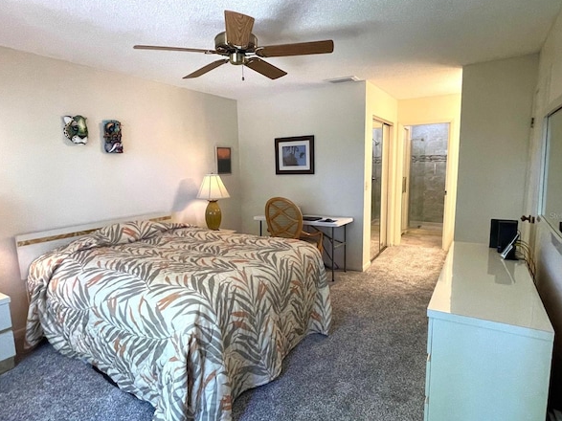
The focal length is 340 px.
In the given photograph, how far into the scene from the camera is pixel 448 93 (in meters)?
4.78

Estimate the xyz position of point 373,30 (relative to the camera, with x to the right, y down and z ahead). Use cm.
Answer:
(65, -127, 240)

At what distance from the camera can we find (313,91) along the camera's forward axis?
4.29m

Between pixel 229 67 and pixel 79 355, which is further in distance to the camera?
pixel 229 67

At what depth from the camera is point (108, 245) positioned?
2.89 m

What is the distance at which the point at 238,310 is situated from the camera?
6.42ft

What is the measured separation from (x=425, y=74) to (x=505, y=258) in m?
2.30

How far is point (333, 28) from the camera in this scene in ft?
7.78

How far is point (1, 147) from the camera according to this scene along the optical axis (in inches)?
102

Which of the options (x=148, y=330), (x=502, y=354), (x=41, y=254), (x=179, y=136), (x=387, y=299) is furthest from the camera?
(x=179, y=136)

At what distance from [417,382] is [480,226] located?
1974mm

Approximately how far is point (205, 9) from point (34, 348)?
2761 mm

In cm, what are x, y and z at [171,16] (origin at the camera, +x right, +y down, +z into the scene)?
(-69, -123, 216)

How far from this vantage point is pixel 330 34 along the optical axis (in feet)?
8.17

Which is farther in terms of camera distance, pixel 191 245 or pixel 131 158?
pixel 131 158

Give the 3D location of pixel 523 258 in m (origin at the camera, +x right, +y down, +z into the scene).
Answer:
(1.56, 0.31, 2.18)

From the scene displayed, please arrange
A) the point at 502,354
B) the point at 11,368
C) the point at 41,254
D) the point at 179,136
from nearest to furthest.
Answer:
the point at 502,354
the point at 11,368
the point at 41,254
the point at 179,136

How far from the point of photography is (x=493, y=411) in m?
1.39

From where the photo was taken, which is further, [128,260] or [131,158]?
[131,158]

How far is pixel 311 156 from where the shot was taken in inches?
173

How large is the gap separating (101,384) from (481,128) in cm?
384

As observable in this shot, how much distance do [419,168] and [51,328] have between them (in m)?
6.71

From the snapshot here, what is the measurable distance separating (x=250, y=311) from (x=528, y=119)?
3.05 m
